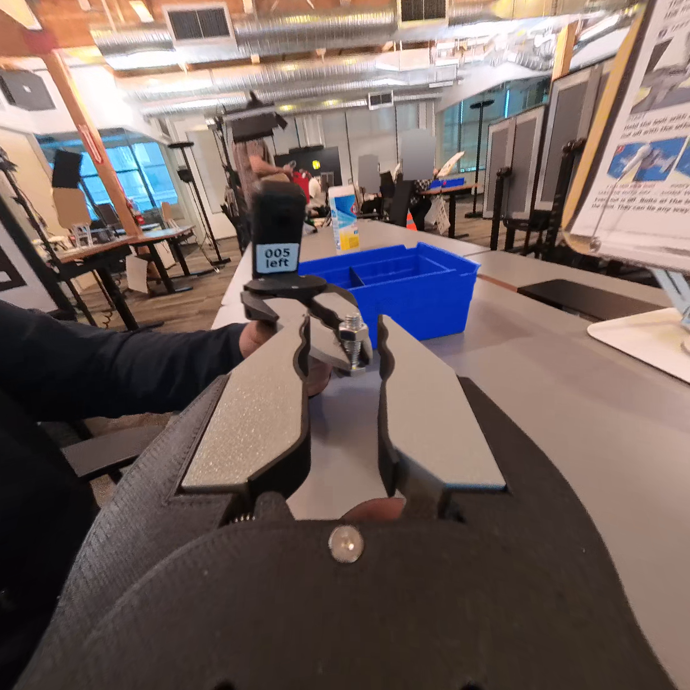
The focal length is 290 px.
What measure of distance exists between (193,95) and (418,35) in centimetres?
355.1

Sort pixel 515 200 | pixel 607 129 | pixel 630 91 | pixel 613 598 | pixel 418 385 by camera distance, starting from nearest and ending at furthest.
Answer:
pixel 613 598 → pixel 418 385 → pixel 630 91 → pixel 607 129 → pixel 515 200

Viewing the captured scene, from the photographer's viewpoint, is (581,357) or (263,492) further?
(581,357)

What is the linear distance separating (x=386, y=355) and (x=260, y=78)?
20.947 feet

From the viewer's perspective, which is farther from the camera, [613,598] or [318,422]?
[318,422]

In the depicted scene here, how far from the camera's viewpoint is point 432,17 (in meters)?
3.582

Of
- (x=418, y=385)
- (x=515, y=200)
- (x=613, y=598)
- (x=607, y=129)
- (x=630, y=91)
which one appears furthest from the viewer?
(x=515, y=200)

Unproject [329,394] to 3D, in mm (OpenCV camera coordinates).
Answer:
(-19, 60, 352)

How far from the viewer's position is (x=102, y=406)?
373 millimetres

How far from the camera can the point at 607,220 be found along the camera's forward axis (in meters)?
0.316

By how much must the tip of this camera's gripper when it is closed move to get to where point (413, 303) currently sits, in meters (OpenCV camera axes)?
(0.094, -0.042, 0.239)

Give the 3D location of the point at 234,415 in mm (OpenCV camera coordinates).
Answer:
(-30, 19, 79)

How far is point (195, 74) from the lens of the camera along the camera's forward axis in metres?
4.430

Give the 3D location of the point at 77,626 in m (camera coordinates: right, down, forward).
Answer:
(-0.040, 0.042, 0.044)

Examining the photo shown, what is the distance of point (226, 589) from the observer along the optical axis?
0.044 metres

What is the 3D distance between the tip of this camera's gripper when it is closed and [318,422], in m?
0.189

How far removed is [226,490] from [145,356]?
0.373m

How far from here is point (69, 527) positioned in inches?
11.59

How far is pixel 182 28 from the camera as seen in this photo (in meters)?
3.267

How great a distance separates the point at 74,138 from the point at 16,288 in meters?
5.697

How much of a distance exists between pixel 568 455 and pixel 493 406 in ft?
0.729

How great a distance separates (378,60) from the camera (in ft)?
16.030

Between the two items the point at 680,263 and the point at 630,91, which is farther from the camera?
the point at 630,91

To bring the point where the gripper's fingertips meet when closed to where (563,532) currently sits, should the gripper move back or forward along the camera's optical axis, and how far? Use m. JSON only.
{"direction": "back", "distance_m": 0.098}

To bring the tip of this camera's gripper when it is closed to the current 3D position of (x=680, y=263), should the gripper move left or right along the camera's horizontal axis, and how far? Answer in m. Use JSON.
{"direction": "right", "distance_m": 0.290}

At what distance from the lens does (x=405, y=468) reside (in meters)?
0.069

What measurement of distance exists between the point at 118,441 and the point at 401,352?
1.930 feet
